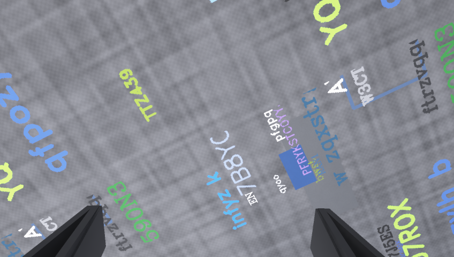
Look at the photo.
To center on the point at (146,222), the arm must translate left.
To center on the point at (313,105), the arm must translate right.
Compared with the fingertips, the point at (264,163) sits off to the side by 29 mm to the right.
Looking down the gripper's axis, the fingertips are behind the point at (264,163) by 95 mm.
